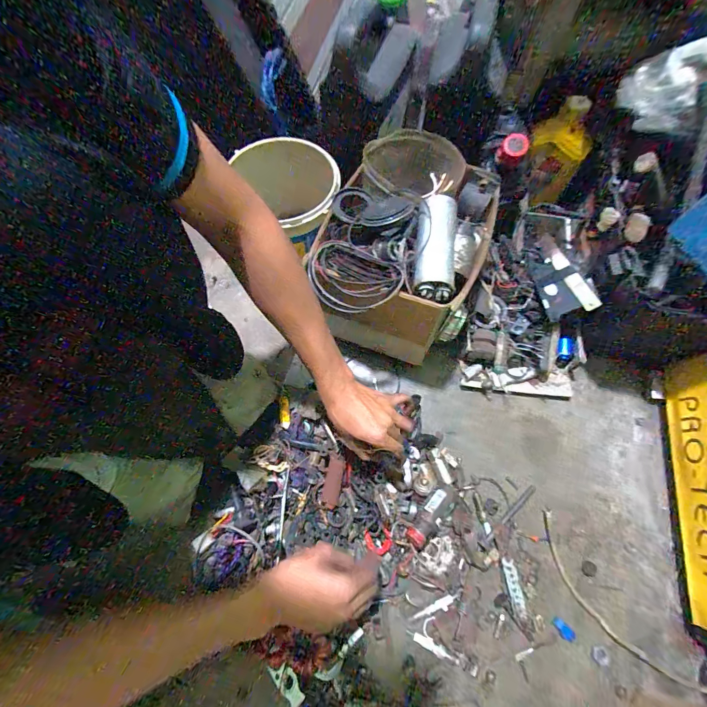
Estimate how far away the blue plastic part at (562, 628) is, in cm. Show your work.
Edges: (552, 619), (574, 640)
True size ≈ 4.3 cm
Apparent size = √((574 - 552)² + (640 - 619)²) = 30 px
Focal length ≈ 330 px
Distance = focal length · true size / apparent size = 330 · 4.3 / 30 = 47.3 cm
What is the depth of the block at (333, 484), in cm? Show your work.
Edges: (339, 455), (327, 508)
True size ≈ 8.6 cm
Apparent size = √((339 - 327)² + (508 - 455)²) = 54 px
Distance = focal length · true size / apparent size = 330 · 8.6 / 54 = 52.6 cm
